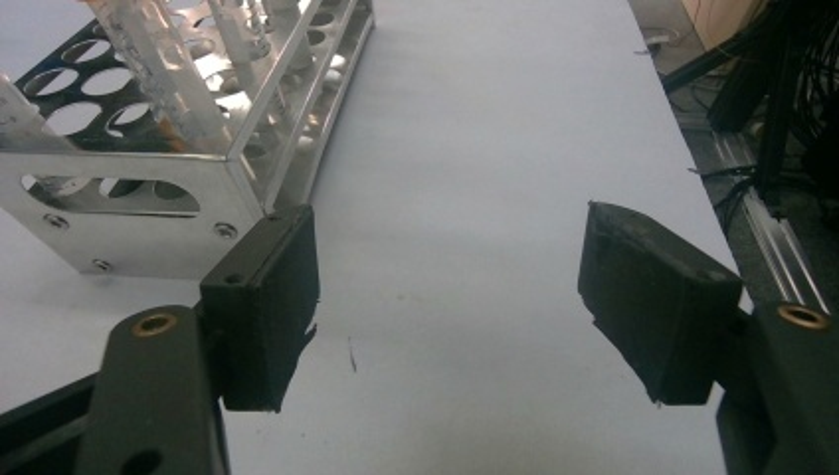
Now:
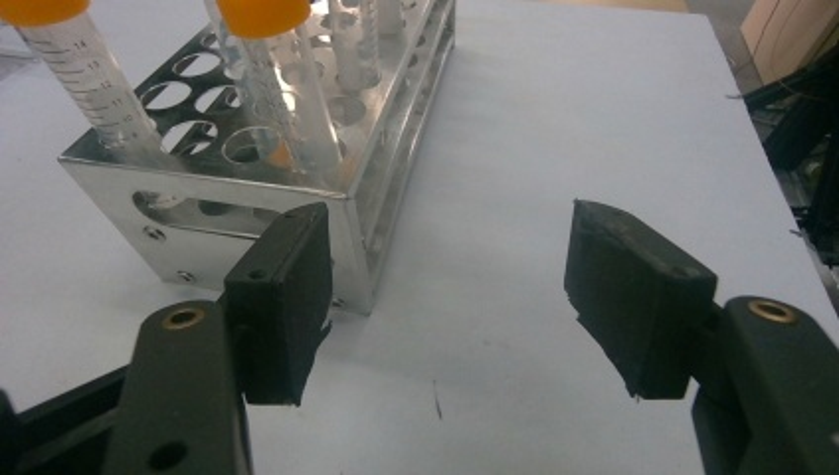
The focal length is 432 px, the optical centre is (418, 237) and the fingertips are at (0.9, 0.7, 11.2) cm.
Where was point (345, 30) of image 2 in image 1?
[231, 8]
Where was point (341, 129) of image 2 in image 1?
[226, 97]
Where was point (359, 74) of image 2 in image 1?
[247, 46]
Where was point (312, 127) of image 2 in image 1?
[184, 92]
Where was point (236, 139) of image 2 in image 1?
[120, 115]
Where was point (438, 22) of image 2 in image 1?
[347, 1]
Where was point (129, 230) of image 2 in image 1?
[30, 221]
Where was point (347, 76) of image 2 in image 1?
[234, 49]
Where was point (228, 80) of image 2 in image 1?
[117, 62]
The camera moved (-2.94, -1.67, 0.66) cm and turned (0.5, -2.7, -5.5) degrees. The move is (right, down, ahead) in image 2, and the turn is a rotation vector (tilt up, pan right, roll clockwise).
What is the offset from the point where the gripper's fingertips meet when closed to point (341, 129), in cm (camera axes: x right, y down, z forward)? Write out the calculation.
Match in image 1: (226, 97)
Lens distortion: small
Without the rotation = (226, 97) rotated by (-0.5, 2.7, 5.5) degrees = (264, 87)
Parallax in x = 264 − 341 = -77 px
Pixels from centre = 264 − 418 = -154 px
Depth = (focal length × move right − pixels from centre × move ahead) / parallax = (432 × (-2.94) − (-154) × 0.66) / (-77) = (-1270.08 − (-101.64)) / (-77) = -1168.44 / (-77) = 15.2 cm
Right of the camera = (x − centre x) × depth / focal length = (341 − 418) × 15.2 / 432 = -2.7 cm
Down from the camera = (y − centre y) × depth / focal length = (129 − 237) × 15.2 / 432 = -3.8 cm
Offset = (right, down, depth) − fingertips = (-2.7, -3.8, 15.2) − (0.9, 0.7, 11.2) = (-3.6, -4.5, 4.0) cm
Would closing now pinch that exact spot? no
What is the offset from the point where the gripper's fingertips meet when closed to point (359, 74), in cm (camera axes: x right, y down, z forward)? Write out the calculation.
Match in image 1: (247, 46)
Lens distortion: small
Without the rotation = (247, 46) rotated by (-0.5, 2.7, 5.5) degrees = (289, 39)
Parallax in x = 289 − 359 = -70 px
Pixels from centre = 289 − 418 = -129 px
Depth = (focal length × move right − pixels from centre × move ahead) / parallax = (432 × (-2.94) − (-129) × 0.66) / (-70) = (-1270.08 − (-85.14)) / (-70) = -1184.94 / (-70) = 16.9 cm
Right of the camera = (x − centre x) × depth / focal length = (359 − 418) × 16.9 / 432 = -2.3 cm
Down from the camera = (y − centre y) × depth / focal length = (74 − 237) × 16.9 / 432 = -6.4 cm
Offset = (right, down, depth) − fingertips = (-2.3, -6.4, 16.9) − (0.9, 0.7, 11.2) = (-3.2, -7.1, 5.7) cm
Would closing now pinch that exact spot? no
